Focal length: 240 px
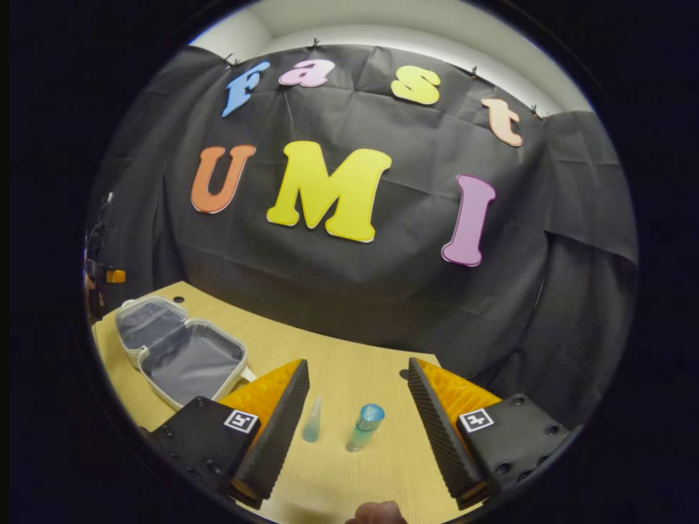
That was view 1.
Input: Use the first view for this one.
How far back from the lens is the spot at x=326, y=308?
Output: 76.7 cm.
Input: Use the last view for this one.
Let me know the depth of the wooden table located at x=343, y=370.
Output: 58.9 cm.
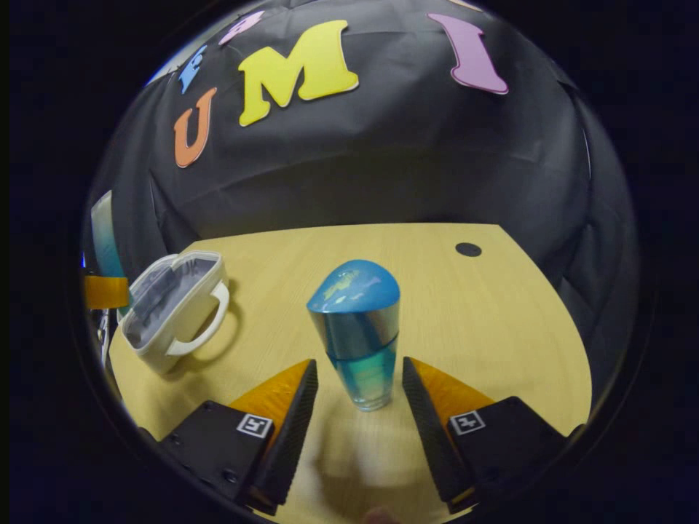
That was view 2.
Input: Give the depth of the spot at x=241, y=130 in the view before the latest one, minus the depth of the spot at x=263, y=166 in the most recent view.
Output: 18.0 cm.
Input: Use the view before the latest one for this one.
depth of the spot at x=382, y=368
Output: 62.9 cm.
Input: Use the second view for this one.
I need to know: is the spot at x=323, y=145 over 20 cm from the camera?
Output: Yes.
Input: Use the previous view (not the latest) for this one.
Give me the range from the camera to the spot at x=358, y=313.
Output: 75.6 cm.
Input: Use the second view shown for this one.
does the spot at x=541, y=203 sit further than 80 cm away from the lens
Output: No.
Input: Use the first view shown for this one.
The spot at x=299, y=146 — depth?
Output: 72.0 cm.
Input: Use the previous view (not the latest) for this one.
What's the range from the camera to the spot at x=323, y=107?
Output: 69.5 cm.
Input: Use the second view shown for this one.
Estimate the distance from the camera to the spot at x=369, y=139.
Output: 50.1 cm.
